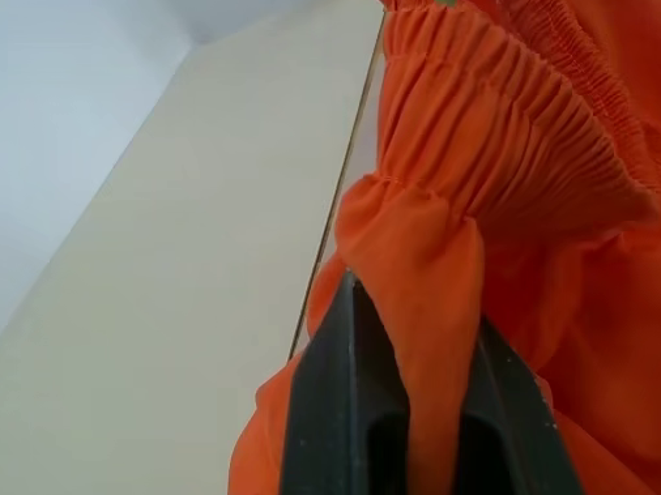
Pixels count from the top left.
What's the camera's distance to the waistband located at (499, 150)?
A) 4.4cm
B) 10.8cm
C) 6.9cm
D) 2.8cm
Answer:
C
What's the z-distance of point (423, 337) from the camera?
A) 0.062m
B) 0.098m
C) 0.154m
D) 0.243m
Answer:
A
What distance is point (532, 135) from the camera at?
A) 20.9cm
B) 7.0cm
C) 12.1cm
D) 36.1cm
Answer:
B
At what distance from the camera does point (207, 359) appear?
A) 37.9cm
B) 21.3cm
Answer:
A
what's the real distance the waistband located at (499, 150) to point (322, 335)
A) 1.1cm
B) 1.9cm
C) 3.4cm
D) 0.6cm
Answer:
C
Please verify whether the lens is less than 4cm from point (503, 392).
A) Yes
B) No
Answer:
B
